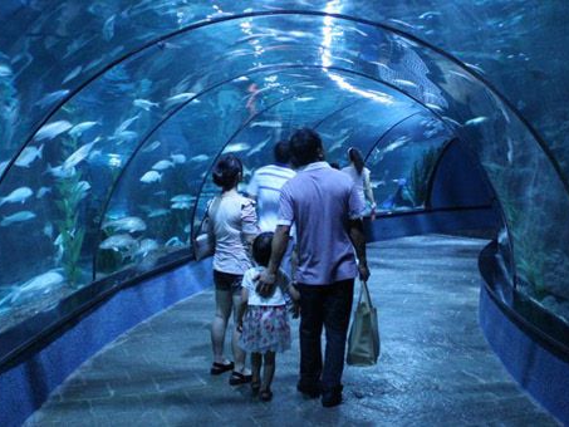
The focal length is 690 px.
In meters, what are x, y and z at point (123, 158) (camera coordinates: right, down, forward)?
(-2.38, -0.81, 10.33)

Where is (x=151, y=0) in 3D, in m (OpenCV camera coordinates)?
(-1.26, -2.02, 6.59)

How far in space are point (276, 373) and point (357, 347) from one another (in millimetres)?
1259

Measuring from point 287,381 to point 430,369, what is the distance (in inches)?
52.2

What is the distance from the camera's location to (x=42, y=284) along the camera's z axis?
8228mm

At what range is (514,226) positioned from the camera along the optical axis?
752 cm

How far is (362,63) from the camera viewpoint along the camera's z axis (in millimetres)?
11930

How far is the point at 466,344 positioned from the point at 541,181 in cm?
180

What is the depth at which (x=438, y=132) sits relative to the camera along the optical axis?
22.1 m

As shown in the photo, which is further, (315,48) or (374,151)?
(374,151)

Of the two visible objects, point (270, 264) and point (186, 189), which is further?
point (186, 189)

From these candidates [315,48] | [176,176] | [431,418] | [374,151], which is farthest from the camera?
[374,151]

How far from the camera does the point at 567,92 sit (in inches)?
225

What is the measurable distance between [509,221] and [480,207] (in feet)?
42.9

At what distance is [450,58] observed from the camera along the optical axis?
7720 millimetres

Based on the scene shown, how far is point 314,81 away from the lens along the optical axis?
1467 centimetres

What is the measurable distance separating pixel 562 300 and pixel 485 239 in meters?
12.0

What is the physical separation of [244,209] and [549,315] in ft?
8.98

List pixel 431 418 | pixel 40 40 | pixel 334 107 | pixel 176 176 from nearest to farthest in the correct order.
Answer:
pixel 431 418 < pixel 40 40 < pixel 176 176 < pixel 334 107

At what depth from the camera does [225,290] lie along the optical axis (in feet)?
19.0

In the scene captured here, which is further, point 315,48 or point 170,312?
point 315,48

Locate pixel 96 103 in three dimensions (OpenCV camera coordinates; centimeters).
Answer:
(-248, -145, 919)

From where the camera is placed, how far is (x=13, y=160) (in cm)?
618
